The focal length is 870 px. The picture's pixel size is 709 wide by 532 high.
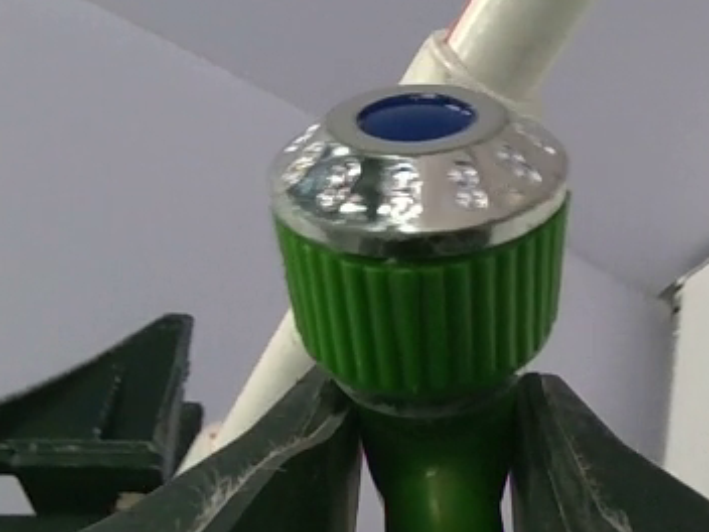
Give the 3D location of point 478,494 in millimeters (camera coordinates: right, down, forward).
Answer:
(17, 31, 116)

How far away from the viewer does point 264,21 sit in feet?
2.572

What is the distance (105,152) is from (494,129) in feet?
2.318

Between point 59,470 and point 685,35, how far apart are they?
55.9 centimetres

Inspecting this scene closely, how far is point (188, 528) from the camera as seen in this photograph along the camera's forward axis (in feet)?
0.271

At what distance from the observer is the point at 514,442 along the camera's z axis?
10.5 cm

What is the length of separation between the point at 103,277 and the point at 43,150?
0.126 meters

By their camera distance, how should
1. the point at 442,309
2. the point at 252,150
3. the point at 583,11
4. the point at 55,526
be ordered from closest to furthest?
the point at 442,309 < the point at 583,11 < the point at 55,526 < the point at 252,150

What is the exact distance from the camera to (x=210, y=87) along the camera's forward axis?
0.842 m

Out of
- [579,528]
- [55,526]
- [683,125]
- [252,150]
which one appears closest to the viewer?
[579,528]

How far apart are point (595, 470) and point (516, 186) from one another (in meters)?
0.033

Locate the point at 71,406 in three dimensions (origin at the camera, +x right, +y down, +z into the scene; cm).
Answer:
(-10.5, 5.3, 33.8)

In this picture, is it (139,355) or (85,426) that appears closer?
(85,426)

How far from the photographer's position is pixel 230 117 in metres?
0.831

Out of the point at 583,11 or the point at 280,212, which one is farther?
the point at 583,11

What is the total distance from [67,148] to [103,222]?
3.00 inches

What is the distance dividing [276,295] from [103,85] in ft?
0.805

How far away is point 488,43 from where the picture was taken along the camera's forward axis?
204 millimetres

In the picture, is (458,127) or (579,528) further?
(458,127)

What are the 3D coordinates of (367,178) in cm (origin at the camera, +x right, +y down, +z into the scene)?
(0.2, -1.0, 9.9)

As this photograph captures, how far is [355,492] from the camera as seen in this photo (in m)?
0.091

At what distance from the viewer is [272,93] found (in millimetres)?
856

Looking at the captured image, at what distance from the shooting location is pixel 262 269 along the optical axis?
2.501ft
